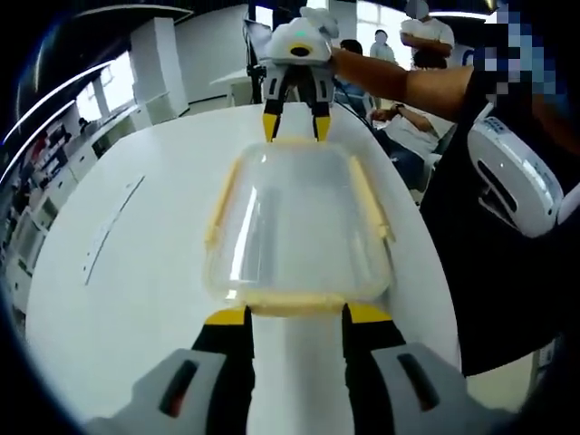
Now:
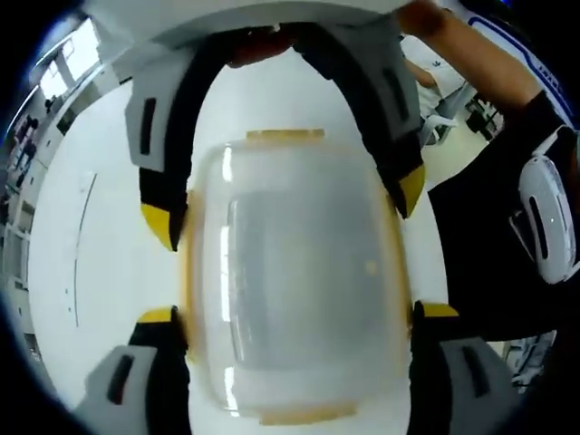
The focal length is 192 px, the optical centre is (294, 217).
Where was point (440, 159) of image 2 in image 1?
hidden
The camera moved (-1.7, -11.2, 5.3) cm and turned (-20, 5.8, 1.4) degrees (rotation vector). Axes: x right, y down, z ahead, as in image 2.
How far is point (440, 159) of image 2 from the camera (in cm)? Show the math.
Match in image 1: hidden, so can't triangulate
Estimated depth ≈ 83.6 cm
